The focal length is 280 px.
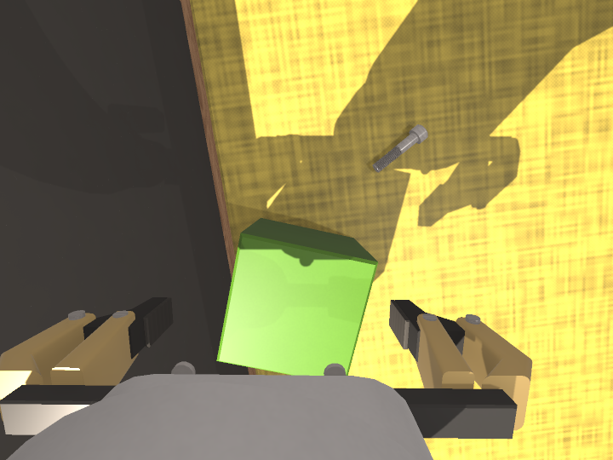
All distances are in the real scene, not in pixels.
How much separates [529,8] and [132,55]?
0.604m

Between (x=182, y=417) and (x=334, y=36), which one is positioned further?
(x=334, y=36)

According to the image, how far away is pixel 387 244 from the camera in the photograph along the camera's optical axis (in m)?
0.170

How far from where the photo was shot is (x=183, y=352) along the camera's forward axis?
550mm

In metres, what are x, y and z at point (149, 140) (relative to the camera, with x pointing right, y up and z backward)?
(-0.301, 0.172, -0.529)

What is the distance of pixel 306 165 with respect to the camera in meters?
0.162

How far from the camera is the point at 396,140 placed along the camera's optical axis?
161 mm

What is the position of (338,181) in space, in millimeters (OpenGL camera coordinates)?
(19, 29, -164)

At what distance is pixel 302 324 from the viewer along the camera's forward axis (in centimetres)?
11.6

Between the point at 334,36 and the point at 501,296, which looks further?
the point at 501,296

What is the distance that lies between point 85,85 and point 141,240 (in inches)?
9.21

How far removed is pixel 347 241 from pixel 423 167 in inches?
2.58

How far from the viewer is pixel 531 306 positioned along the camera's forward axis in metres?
0.178

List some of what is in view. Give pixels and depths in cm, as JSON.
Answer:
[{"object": "bolt", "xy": [402, 147], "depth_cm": 15.4}, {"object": "block", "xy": [295, 299], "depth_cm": 11.4}]

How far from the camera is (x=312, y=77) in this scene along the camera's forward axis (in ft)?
0.508

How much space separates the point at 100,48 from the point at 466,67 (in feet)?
1.705

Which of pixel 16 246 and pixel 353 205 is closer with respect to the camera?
pixel 353 205

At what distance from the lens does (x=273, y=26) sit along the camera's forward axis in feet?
0.494
